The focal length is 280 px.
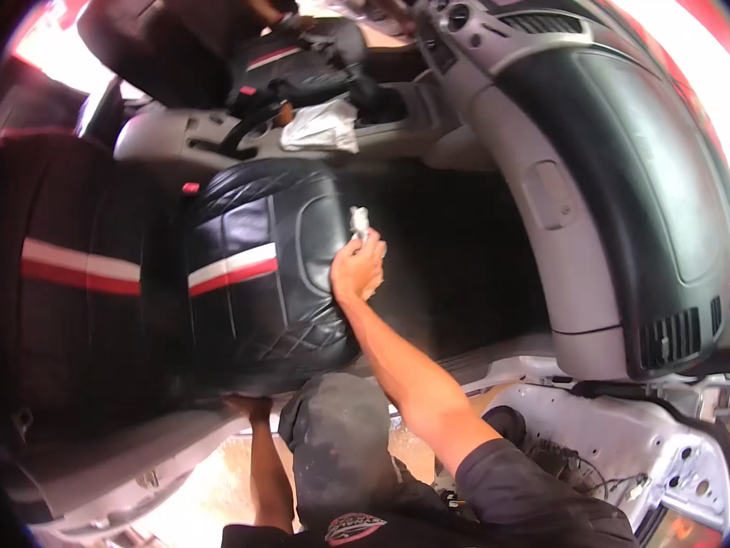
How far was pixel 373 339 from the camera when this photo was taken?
0.396 meters

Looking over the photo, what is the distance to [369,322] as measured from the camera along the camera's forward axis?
1.384 feet

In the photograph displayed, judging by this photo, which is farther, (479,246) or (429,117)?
(479,246)

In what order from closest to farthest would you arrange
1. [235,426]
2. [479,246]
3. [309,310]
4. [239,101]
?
[309,310] < [235,426] < [239,101] < [479,246]

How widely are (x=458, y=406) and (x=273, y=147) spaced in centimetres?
68.7

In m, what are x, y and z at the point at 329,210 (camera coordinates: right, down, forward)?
(-0.072, -0.128, 0.552)

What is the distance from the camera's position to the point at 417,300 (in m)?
0.872

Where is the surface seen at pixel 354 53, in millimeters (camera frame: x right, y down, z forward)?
(-41, -672, 664)

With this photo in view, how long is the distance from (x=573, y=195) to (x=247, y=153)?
680mm

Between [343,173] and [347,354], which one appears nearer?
[347,354]

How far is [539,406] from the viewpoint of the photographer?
1.649ft

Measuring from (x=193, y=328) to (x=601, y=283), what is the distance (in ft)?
2.354

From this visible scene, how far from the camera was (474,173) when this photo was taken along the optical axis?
776 mm

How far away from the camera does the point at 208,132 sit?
0.525m

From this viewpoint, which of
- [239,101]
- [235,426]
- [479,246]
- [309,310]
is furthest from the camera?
[479,246]

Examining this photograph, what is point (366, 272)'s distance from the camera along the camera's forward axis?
0.513m

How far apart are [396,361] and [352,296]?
15.2 cm

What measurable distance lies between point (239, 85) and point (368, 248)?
0.647m

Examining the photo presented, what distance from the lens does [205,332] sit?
1.697 ft

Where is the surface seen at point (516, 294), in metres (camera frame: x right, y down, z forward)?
(0.564, 0.076, 0.945)

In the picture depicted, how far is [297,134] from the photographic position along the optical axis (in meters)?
0.612

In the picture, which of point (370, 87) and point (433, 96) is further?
point (433, 96)

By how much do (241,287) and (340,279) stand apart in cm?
20.6
